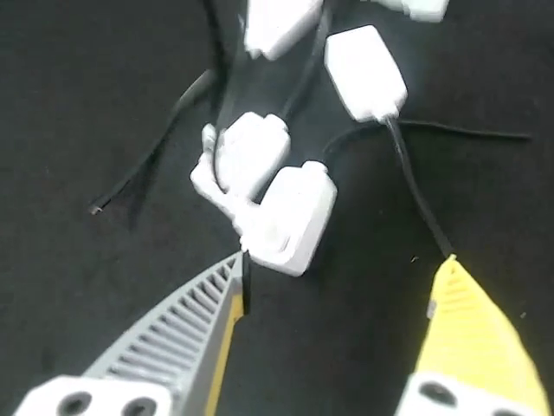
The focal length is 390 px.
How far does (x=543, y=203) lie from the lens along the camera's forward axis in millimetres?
199

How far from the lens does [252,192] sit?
18.8 centimetres

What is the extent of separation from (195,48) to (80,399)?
203mm

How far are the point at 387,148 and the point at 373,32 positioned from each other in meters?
0.065

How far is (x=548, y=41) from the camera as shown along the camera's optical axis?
227mm

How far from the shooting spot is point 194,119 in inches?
8.44

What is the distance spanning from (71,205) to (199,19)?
0.131 metres

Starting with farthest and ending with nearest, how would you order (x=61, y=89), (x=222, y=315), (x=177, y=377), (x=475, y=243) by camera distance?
(x=61, y=89) > (x=475, y=243) > (x=222, y=315) > (x=177, y=377)

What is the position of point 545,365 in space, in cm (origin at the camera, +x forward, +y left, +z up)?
(17.7, -12.3, -7.1)

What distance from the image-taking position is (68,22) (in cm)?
23.6

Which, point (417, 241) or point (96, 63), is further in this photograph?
point (96, 63)

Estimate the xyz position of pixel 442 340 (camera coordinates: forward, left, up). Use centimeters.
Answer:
(9.2, -3.9, -3.1)

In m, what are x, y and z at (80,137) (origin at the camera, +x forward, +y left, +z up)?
(0.212, 0.106, 0.039)

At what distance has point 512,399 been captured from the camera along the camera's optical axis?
0.243 feet

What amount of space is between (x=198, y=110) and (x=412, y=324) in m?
0.155

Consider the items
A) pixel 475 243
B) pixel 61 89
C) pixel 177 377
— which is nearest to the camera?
pixel 177 377

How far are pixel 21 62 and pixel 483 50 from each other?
268 mm

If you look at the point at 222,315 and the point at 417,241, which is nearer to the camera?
the point at 222,315

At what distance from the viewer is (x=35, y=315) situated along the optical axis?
0.186 m

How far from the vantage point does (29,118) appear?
8.52 inches

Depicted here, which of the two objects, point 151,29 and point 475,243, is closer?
point 475,243

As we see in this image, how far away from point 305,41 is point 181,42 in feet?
0.238

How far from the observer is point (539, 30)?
230 mm
